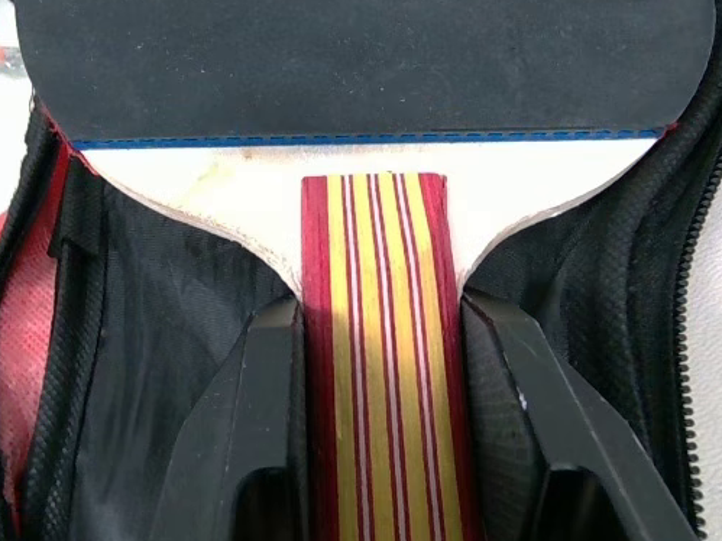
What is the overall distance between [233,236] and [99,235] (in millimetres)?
41

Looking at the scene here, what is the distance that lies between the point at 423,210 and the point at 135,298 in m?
0.063

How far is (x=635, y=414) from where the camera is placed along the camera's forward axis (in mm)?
107

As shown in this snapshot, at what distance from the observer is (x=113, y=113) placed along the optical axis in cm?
10.0

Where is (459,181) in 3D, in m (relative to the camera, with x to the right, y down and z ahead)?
(0.017, -0.015, 0.098)

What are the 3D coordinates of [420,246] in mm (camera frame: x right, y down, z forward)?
(9, -4, 88)

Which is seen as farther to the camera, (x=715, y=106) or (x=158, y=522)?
(x=715, y=106)

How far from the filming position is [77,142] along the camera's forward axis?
99 mm

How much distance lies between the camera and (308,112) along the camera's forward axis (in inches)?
4.01

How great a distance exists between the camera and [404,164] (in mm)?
99

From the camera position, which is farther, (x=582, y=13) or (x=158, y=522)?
(x=582, y=13)

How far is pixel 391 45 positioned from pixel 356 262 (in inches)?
1.81

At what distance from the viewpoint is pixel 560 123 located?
0.342ft

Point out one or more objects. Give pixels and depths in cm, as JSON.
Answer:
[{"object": "table tennis paddle", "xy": [363, 18], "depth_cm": 10.7}, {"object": "open case", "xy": [83, 386], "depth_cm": 12.1}]

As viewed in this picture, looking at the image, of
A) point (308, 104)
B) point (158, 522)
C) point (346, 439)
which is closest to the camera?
point (158, 522)

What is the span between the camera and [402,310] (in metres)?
0.082

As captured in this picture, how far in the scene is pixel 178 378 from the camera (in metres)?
0.118

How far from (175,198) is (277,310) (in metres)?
0.030
